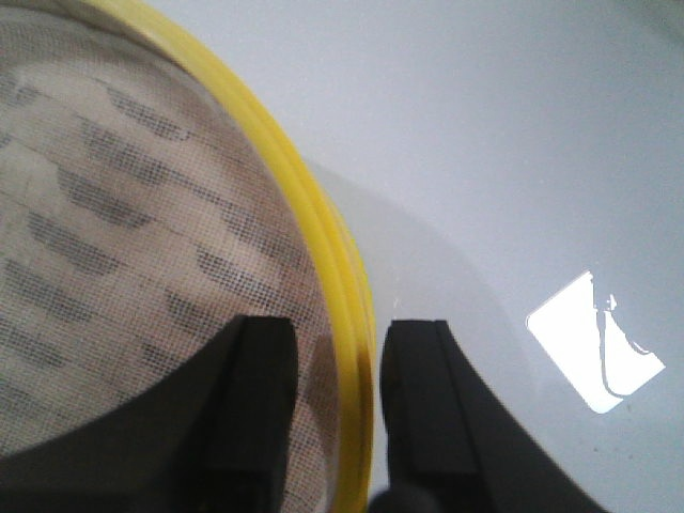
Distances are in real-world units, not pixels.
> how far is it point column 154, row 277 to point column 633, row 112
21.7cm
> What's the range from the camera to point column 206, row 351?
9.4cm
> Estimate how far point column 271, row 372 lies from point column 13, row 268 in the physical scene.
10.5cm
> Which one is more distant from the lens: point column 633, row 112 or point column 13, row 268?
point column 633, row 112
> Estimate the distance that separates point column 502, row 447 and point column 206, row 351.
5.2cm
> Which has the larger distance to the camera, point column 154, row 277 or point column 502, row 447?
point column 154, row 277
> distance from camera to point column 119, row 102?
14.7cm
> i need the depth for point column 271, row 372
9.2cm
